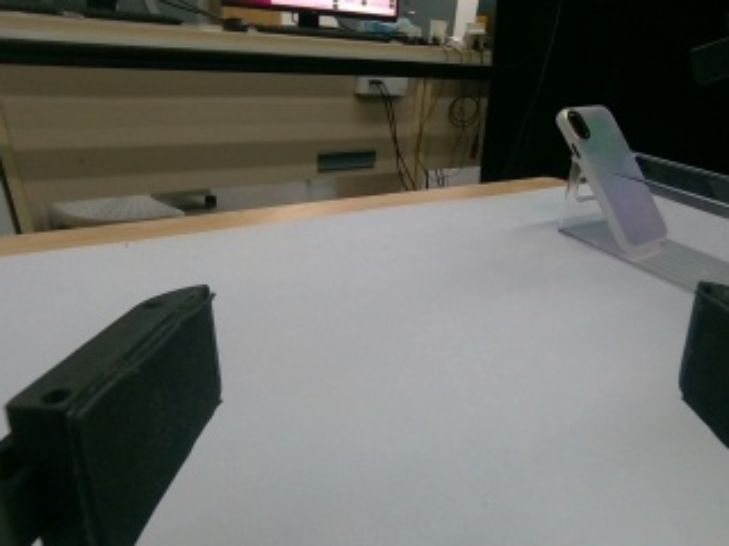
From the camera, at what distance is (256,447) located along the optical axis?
0.213m

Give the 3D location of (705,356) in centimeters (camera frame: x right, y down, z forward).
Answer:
(6.1, 1.5, 8.4)

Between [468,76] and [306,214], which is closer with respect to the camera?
[306,214]

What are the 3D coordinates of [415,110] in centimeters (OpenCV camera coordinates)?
(16.9, -53.0, 159.8)

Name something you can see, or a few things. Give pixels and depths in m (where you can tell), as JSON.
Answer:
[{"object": "phone", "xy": [611, 174], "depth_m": 0.431}, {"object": "clear stand", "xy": [686, 265]}]

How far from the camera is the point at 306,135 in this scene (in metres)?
1.506

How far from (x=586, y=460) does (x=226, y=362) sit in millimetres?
182

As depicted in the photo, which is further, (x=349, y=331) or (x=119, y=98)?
(x=119, y=98)

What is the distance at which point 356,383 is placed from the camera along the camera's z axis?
0.836 feet

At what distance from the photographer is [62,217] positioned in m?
1.779

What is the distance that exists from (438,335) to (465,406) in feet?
0.207

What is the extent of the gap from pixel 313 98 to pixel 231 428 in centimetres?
136.6

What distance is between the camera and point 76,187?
1296 mm

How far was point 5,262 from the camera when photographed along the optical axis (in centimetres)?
34.9

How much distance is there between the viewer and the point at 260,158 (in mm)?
1486

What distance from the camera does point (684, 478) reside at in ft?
0.669

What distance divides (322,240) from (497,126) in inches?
48.14

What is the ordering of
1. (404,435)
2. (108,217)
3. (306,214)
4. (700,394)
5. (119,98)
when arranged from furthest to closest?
(108,217) → (119,98) → (306,214) → (404,435) → (700,394)
